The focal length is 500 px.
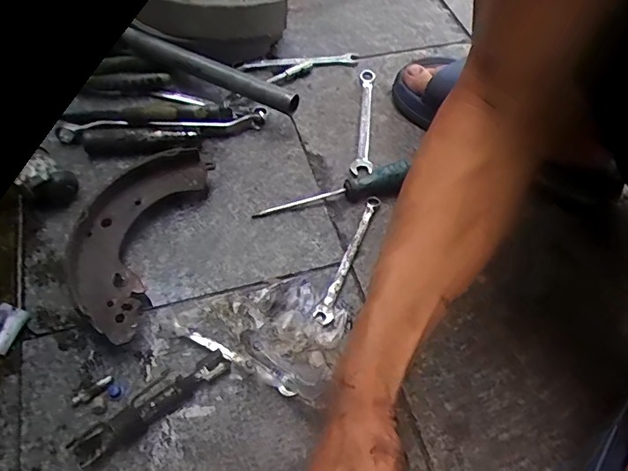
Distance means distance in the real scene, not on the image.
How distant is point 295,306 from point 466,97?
23.4 centimetres

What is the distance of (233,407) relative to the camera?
0.406 metres

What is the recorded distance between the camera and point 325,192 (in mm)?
532

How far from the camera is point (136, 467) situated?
375 millimetres

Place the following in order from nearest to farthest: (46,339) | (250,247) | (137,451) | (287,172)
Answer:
1. (137,451)
2. (46,339)
3. (250,247)
4. (287,172)

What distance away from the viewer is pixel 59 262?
462 millimetres

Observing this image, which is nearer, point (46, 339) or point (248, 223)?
point (46, 339)

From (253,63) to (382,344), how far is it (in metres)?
0.454

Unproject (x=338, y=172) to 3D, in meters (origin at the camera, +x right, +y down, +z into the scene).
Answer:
(0.027, -0.071, 0.558)

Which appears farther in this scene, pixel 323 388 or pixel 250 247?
pixel 250 247

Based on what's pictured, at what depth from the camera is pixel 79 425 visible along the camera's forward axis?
1.270ft

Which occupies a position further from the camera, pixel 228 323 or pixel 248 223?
pixel 248 223

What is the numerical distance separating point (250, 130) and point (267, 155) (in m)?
0.042

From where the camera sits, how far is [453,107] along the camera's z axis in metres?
0.346

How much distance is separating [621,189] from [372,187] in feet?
0.926

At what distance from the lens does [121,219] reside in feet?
1.552

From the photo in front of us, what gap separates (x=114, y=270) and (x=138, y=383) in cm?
10.4

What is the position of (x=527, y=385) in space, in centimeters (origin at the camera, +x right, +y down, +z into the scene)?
(18.6, 13.0, 43.2)

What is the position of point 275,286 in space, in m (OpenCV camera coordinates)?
(-0.035, 0.047, 0.457)

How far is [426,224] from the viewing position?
33.3cm

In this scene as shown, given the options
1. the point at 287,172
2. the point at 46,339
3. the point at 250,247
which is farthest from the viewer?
the point at 287,172

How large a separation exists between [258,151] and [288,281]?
0.594 ft

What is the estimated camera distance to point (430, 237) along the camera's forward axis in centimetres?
33.3
